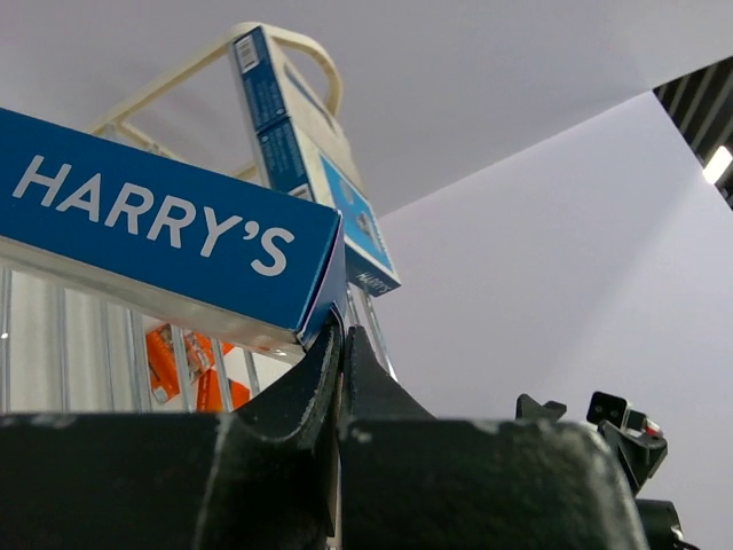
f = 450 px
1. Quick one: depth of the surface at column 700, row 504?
74.5 cm.
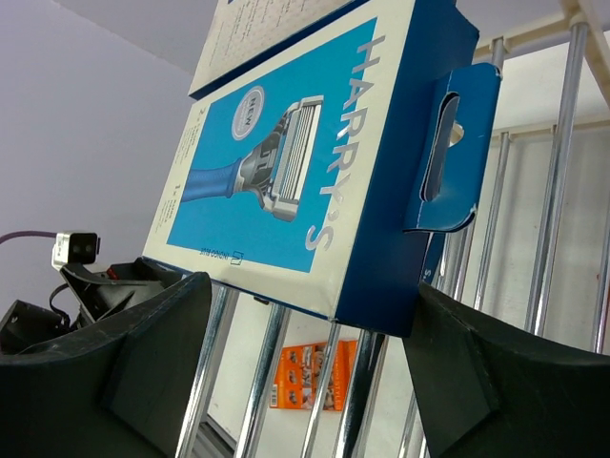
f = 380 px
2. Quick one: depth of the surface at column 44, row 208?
64.5 cm.
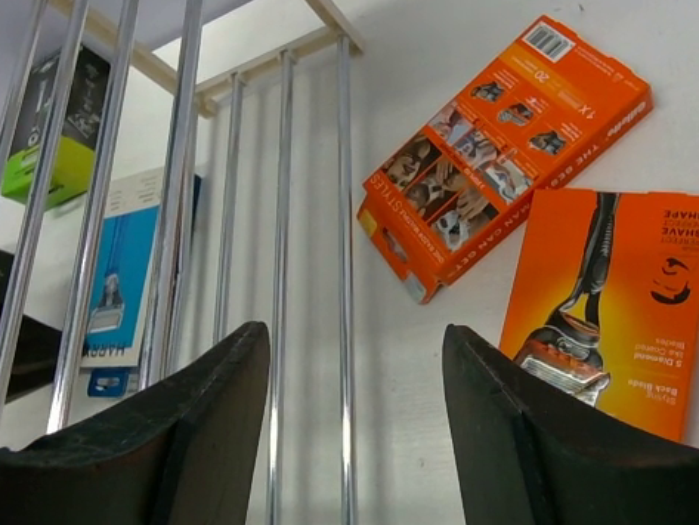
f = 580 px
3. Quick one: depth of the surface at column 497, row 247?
37.9 cm.
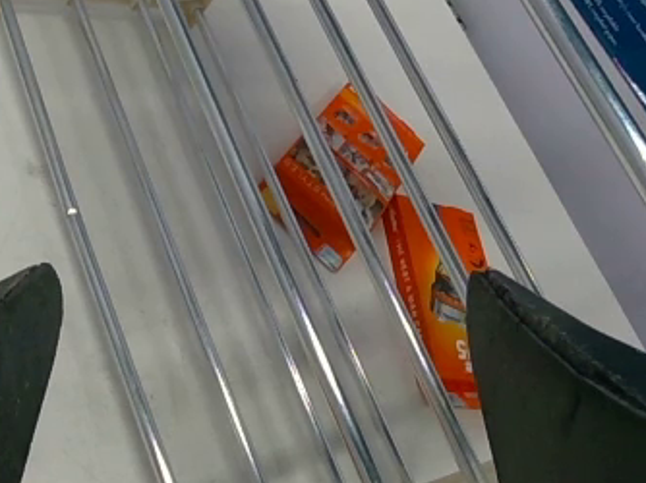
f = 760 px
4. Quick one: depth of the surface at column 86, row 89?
56.7 cm.
